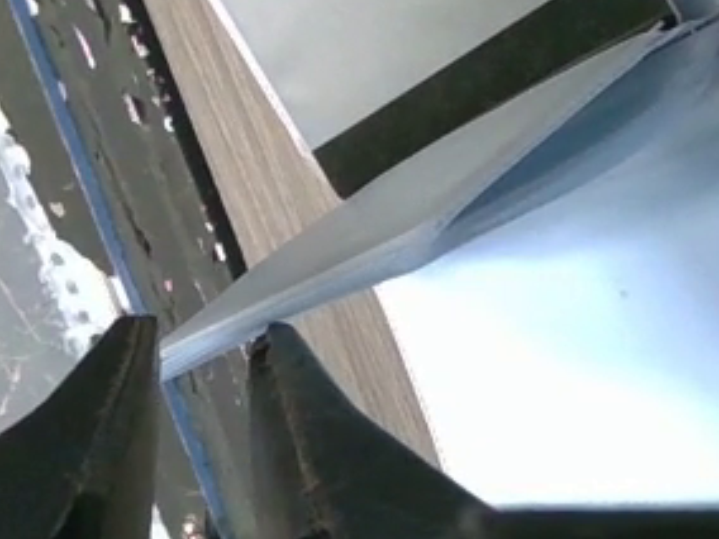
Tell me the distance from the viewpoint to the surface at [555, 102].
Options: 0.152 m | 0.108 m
0.152 m
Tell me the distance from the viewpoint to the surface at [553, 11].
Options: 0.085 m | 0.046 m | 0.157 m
0.157 m
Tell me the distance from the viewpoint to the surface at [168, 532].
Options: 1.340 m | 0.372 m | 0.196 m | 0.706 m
0.372 m
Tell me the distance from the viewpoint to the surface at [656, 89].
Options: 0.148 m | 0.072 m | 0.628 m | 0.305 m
0.148 m
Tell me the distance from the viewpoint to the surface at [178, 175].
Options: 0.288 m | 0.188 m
0.288 m
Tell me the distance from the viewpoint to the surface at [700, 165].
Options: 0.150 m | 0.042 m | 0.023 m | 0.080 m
0.150 m
